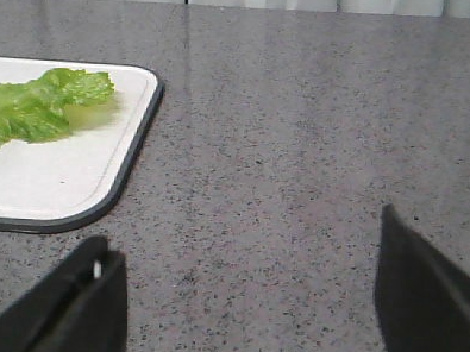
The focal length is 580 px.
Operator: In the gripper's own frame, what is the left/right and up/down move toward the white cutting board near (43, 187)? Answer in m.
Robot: Left by 0.146 m / down by 0.130 m.
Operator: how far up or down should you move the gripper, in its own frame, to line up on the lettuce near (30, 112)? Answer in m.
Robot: Down by 0.100 m.
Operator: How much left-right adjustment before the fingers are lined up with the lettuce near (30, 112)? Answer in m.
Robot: Left by 0.177 m.
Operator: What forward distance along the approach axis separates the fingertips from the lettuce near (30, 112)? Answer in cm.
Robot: 35.9 cm.
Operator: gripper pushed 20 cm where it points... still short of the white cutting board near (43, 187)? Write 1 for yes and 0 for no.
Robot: 1
